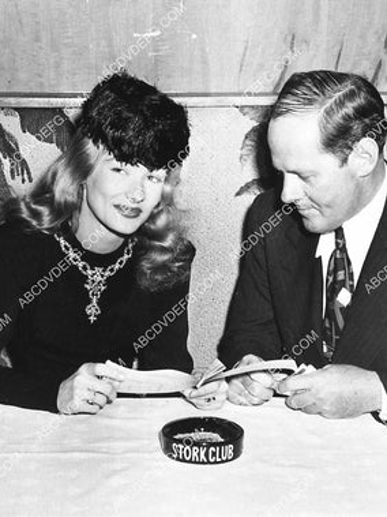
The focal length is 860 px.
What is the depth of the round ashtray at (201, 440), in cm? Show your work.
Edges: (159, 440), (243, 440)
Actual size ≈ 16.0 cm
Apparent size = 243 - 159 = 84 px
Depth = focal length × actual size / apparent size = 860 × 16.0 / 84 = 163.8 cm
